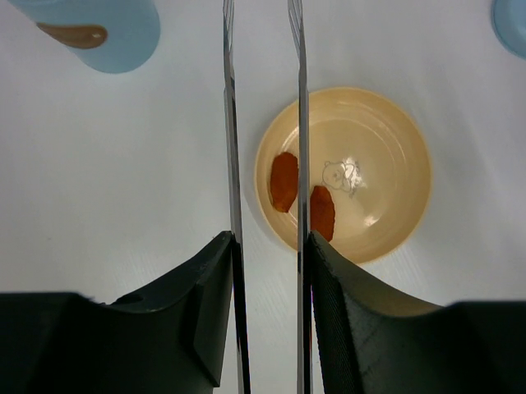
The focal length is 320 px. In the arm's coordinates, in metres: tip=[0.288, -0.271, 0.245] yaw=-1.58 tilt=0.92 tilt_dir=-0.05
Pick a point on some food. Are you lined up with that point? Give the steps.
Food: at (283, 174)
Spot straight below the gripper: (260, 222)
Error right in the picture ≈ 0.024 m
Error up in the picture ≈ 0.055 m
Picture right, in the arm's axes = (cos(yaw), sin(yaw)) = (cos(-1.58), sin(-1.58)) = (-0.009, -1.000)
Picture up, in the arm's axes = (-sin(yaw), cos(yaw)) = (1.000, -0.009)
Move = error right * picture right + error up * picture up = 0.024 * (-0.009, -1.000) + 0.055 * (1.000, -0.009) = (0.055, -0.024) m
Goal = tip + move = (0.288, -0.271) + (0.055, -0.024) = (0.343, -0.295) m
Length of the move = sqrt(0.055^2 + (-0.024)^2) = 0.060 m
Lined up (within 0.02 m)? 0.060 >= 0.02, so no
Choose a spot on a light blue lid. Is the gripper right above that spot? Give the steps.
Light blue lid: at (506, 16)
Spot straight below the gripper: (260, 222)
Error right in the picture ≈ 0.285 m
Error up in the picture ≈ 0.241 m
Picture right, in the arm's axes = (cos(yaw), sin(yaw)) = (cos(-1.58), sin(-1.58)) = (-0.009, -1.000)
Picture up, in the arm's axes = (-sin(yaw), cos(yaw)) = (1.000, -0.009)
Move = error right * picture right + error up * picture up = 0.285 * (-0.009, -1.000) + 0.241 * (1.000, -0.009) = (0.238, -0.287) m
Goal = tip + move = (0.288, -0.271) + (0.238, -0.287) = (0.526, -0.558) m
Length of the move = sqrt(0.238^2 + (-0.287)^2) = 0.373 m
Lined up (within 0.02 m)? 0.373 >= 0.02, so no
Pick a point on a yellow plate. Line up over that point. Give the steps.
Yellow plate: at (370, 158)
Spot straight below the gripper: (260, 222)
Error right in the picture ≈ 0.127 m
Error up in the picture ≈ 0.076 m
Picture right, in the arm's axes = (cos(yaw), sin(yaw)) = (cos(-1.58), sin(-1.58)) = (-0.009, -1.000)
Picture up, in the arm's axes = (-sin(yaw), cos(yaw)) = (1.000, -0.009)
Move = error right * picture right + error up * picture up = 0.127 * (-0.009, -1.000) + 0.076 * (1.000, -0.009) = (0.075, -0.128) m
Goal = tip + move = (0.288, -0.271) + (0.075, -0.128) = (0.363, -0.399) m
Length of the move = sqrt(0.075^2 + (-0.128)^2) = 0.148 m
Lined up before moving (within 0.02 m)? 0.148 >= 0.02, so no
